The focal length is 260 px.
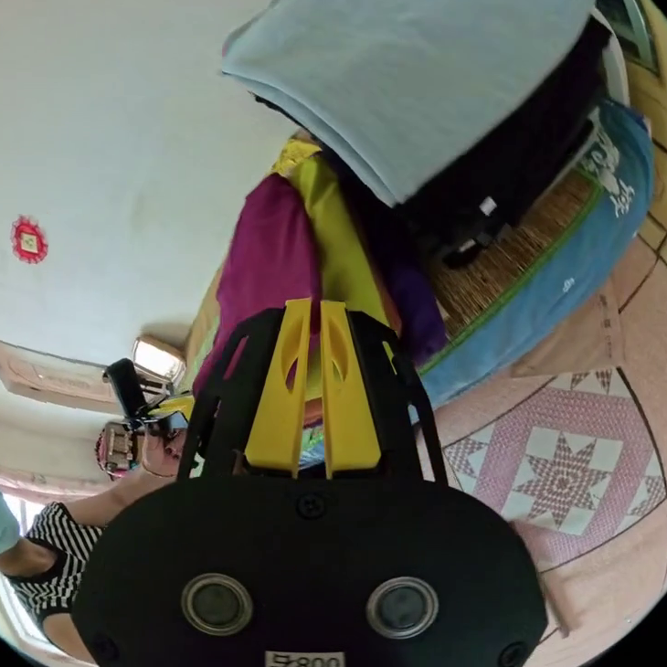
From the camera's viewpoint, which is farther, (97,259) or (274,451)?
(97,259)

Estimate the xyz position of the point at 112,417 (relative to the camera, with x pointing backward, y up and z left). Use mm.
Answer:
(-1741, -829, 1987)

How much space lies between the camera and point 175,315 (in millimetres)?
1187

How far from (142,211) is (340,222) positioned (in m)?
0.92

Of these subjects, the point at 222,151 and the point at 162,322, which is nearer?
the point at 222,151

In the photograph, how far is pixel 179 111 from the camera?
1.710 feet

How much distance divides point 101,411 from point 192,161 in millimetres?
2248

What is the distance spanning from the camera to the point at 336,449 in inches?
2.60

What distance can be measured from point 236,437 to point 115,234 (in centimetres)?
114.0

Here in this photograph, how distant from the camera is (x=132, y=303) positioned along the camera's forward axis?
101.1 centimetres

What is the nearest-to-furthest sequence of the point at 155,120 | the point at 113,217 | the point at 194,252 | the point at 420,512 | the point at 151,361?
1. the point at 420,512
2. the point at 155,120
3. the point at 113,217
4. the point at 194,252
5. the point at 151,361

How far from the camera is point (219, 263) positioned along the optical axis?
3.466 feet

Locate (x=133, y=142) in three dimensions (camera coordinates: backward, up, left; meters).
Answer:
(-0.522, 0.613, 0.651)

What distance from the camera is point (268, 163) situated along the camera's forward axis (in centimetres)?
79.4

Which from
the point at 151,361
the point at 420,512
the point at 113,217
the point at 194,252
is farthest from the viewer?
the point at 151,361

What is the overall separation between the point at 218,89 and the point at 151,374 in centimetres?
156.0

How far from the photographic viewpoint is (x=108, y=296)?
3.007ft

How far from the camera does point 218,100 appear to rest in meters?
0.55

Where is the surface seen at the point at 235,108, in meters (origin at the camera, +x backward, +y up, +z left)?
(-0.590, 0.731, 0.311)

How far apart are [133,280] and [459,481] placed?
1.49 m

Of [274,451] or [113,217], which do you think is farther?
[113,217]

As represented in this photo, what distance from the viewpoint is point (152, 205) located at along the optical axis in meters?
0.72

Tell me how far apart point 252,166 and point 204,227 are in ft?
1.03
